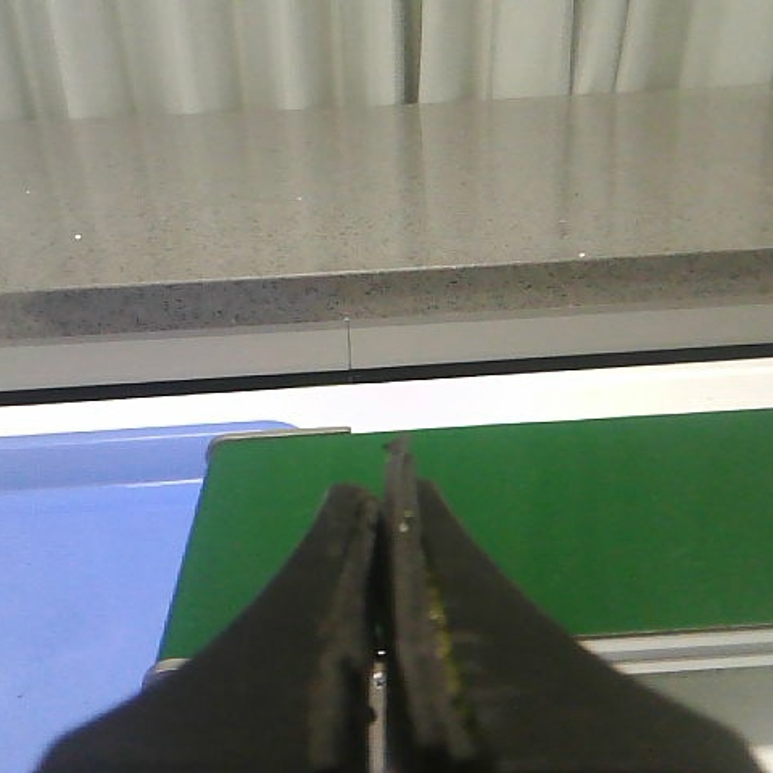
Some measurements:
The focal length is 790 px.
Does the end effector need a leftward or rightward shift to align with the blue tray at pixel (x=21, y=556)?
left
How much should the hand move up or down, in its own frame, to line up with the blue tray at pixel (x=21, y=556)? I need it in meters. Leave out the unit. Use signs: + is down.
0.195
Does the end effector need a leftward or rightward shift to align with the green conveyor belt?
right
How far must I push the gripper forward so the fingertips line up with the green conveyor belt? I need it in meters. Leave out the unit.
0.217
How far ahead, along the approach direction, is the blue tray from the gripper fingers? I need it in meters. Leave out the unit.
0.291
